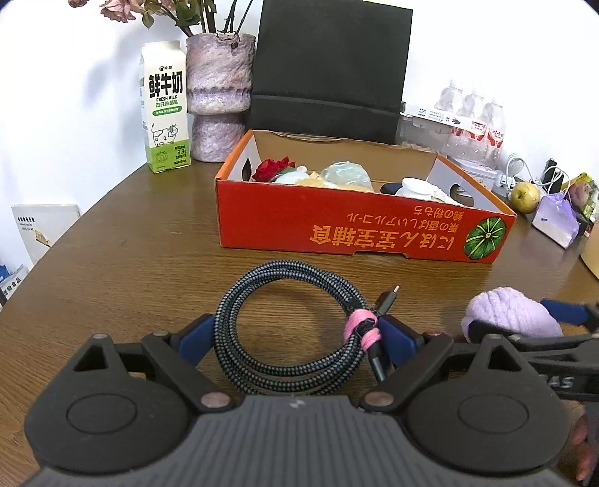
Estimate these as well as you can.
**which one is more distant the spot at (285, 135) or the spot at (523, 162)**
The spot at (523, 162)

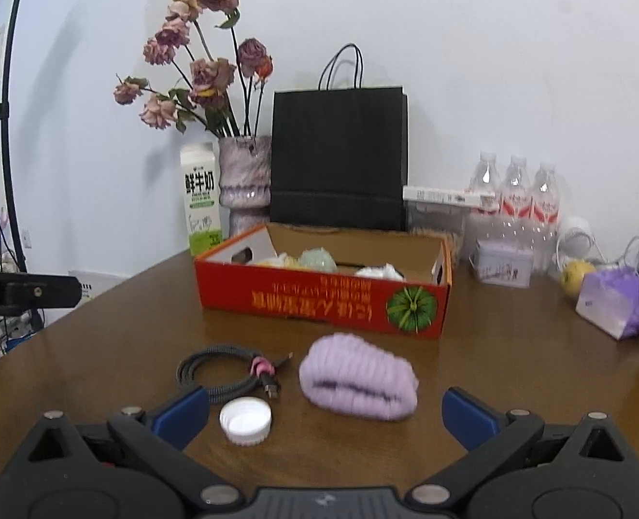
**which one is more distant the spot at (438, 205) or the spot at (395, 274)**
The spot at (438, 205)

